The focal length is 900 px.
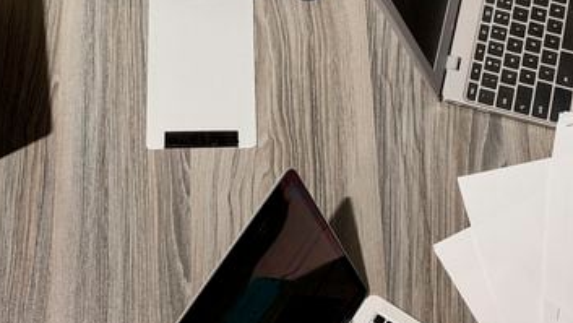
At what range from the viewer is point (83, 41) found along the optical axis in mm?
1164

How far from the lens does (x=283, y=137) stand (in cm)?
113

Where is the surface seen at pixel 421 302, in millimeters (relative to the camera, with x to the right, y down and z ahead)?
(161, 169, 1079)

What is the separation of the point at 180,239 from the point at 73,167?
163 millimetres

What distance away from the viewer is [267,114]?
1.14 metres

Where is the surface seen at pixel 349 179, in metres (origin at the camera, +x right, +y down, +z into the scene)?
(0.08, 0.02, 1.12)

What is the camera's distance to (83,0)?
118 cm

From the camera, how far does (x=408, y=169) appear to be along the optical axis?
113 cm

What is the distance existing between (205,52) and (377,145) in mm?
250

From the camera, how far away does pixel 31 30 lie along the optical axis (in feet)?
3.85

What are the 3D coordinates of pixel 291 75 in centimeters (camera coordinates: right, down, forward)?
(1, -11, 116)

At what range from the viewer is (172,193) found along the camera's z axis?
1.10m

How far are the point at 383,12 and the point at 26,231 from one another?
1.67 ft

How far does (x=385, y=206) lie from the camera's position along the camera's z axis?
1115 mm

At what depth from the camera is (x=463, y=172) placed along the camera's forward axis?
1137mm

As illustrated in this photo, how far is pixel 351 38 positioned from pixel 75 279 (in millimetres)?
469

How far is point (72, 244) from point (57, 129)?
0.50 ft

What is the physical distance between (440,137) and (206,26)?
33 centimetres
